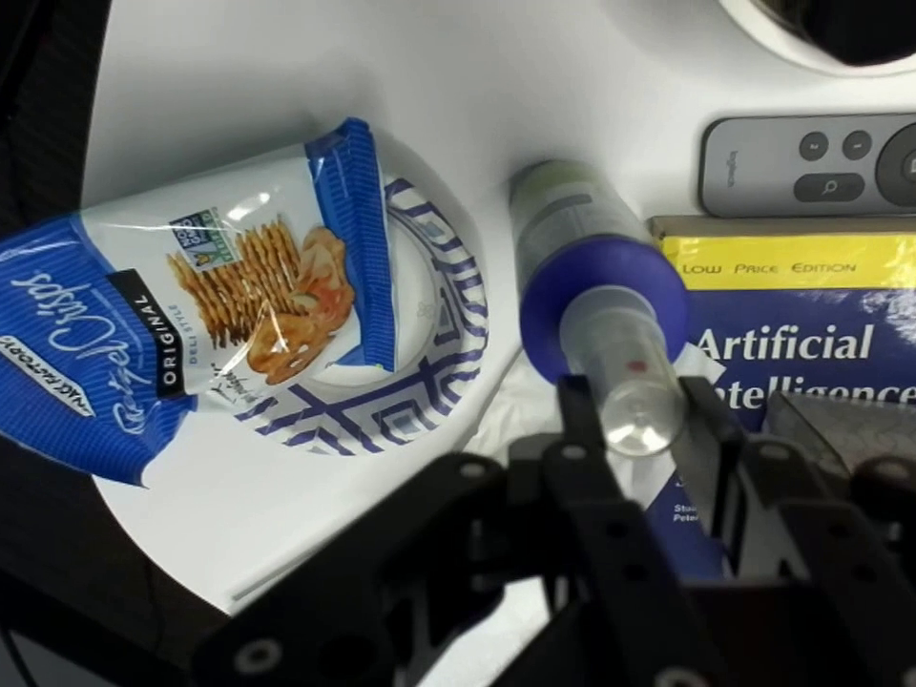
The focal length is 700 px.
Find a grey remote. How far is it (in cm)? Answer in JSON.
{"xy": [848, 163], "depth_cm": 31.9}
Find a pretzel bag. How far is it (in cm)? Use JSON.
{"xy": [187, 294], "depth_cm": 28.9}
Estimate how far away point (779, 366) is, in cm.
32.4
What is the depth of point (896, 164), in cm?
31.8
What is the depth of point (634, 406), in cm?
15.8
